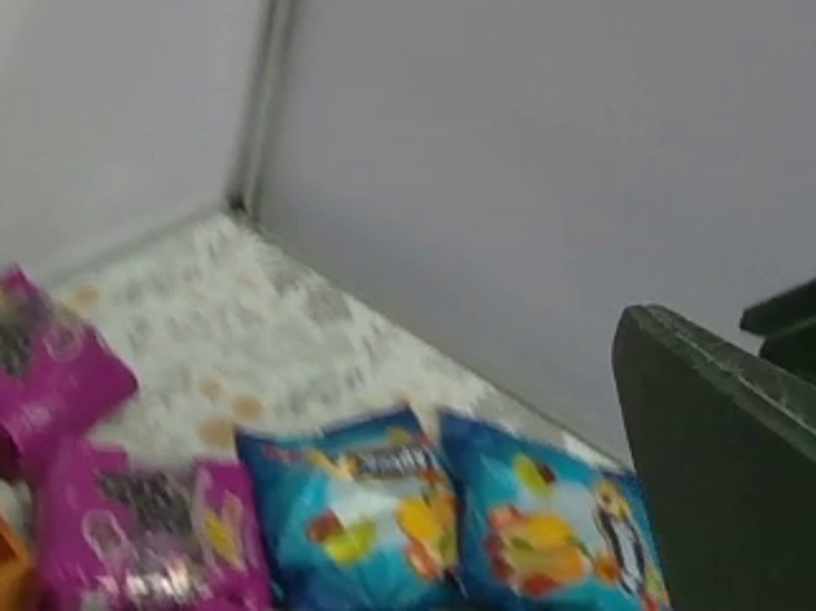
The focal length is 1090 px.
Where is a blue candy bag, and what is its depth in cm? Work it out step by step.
Pixel: (357, 496)
Edge pixels: (264, 534), (456, 504)
Apparent size = √((456 − 264)² + (534 − 504)²) = 194 px
Real size ≈ 14.8 cm
Depth = focal length × real size ÷ apparent size = 1090 × 14.8 ÷ 194 = 83.2 cm
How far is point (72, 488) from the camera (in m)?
0.727
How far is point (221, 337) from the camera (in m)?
1.010
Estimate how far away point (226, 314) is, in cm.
104.1
